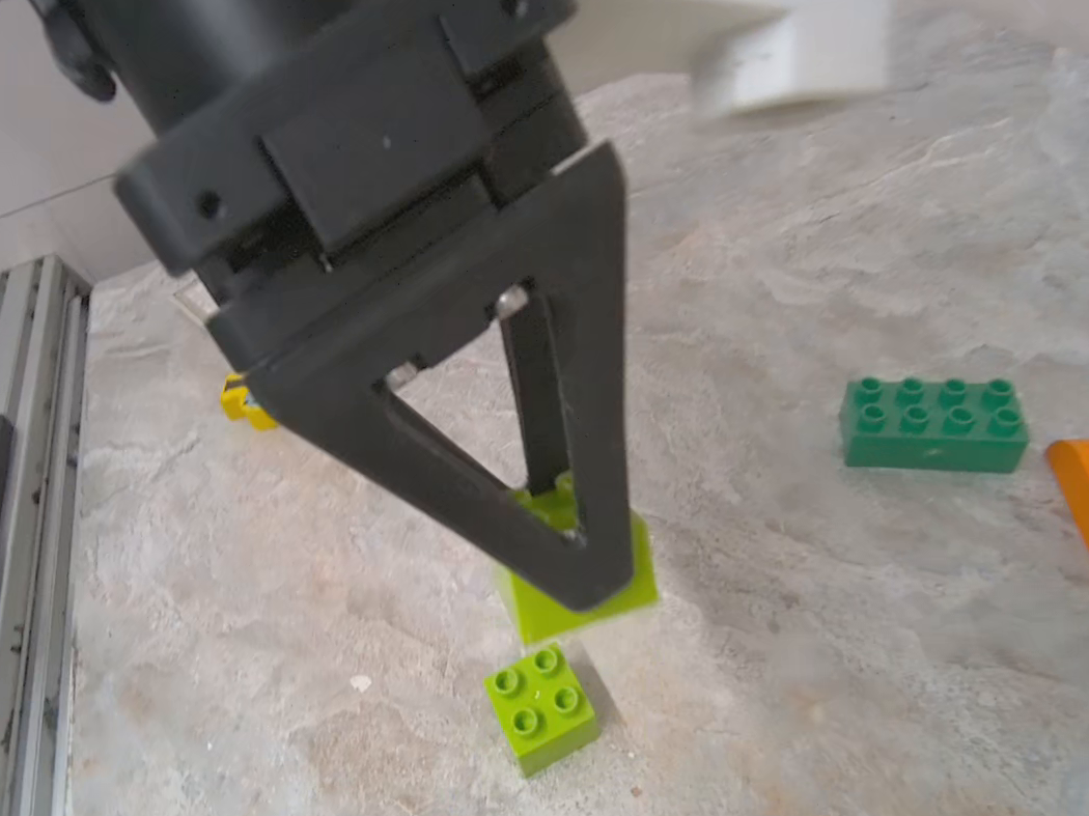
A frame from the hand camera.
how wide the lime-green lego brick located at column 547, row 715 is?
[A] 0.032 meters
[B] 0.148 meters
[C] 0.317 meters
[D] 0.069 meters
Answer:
A
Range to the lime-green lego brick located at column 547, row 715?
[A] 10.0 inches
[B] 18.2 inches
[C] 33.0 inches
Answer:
A
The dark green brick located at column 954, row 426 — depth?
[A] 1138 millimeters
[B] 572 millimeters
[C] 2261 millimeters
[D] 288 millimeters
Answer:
D
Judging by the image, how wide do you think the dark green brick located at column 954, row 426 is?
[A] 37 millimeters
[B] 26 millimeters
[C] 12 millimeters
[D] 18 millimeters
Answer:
A
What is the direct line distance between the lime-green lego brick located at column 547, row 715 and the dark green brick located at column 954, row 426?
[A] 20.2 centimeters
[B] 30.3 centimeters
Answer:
A
